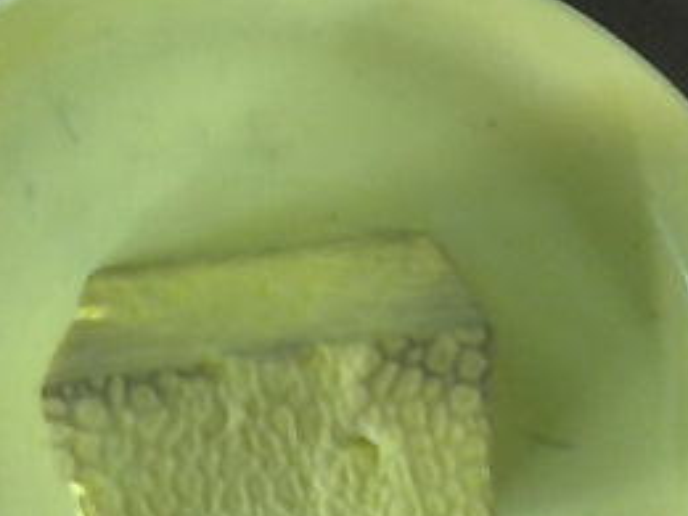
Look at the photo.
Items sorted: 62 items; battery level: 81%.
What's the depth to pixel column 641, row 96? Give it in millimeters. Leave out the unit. 200
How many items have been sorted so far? A total of 62 items have been sorted.
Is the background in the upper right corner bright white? No, it is dark.
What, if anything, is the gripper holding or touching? No gripper is visible in the photograph, so nothing can be seen being held or touched.
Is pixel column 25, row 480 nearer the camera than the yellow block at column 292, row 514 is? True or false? False
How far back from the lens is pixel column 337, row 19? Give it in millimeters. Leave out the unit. 201
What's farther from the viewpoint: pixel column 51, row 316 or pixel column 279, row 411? pixel column 51, row 316
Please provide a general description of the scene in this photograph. A pale yellow-green block with a cell-like pattern of raised bumps on one face rests on a light greenish, rounded surface that resembles a plate or bowl. The block continues past the bottom of the frame, and a dark background is visible in the upper right corner.
